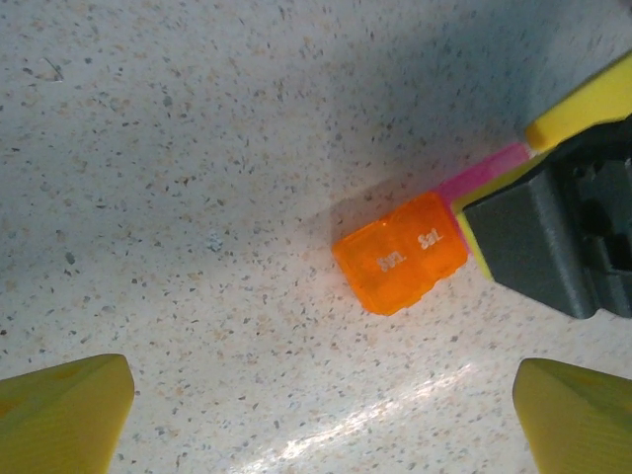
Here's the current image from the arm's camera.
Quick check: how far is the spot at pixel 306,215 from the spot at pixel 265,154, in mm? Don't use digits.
Thirty-seven millimetres.
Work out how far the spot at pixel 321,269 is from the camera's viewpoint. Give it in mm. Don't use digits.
One hundred ninety-six millimetres.
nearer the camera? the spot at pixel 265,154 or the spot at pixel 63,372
The spot at pixel 63,372.
